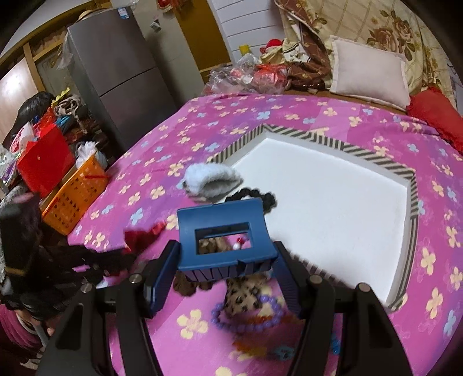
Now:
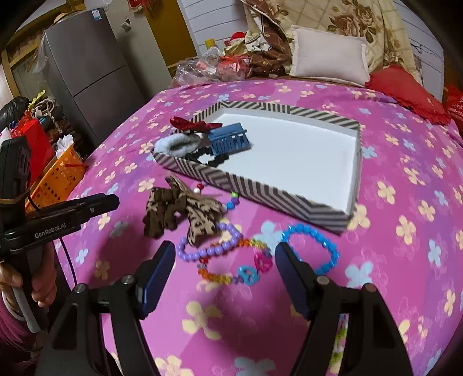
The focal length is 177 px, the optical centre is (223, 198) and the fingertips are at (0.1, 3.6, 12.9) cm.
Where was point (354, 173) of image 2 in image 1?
[405, 242]
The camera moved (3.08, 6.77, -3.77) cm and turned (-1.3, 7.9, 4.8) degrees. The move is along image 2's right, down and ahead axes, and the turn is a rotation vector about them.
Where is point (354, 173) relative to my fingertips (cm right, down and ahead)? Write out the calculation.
In image 1: (405, 242)
Lens distortion: too large to triangulate
Estimated depth ≈ 19.2 cm
Right of the camera ≈ 17.9 cm
Down from the camera ≈ -3.4 cm
From the fingertips = (right, down, depth) - fingertips = (17.9, -3.4, 19.2) - (0.1, 3.6, 12.9) = (17.8, -7.0, 6.3) cm
Between the fingers? no
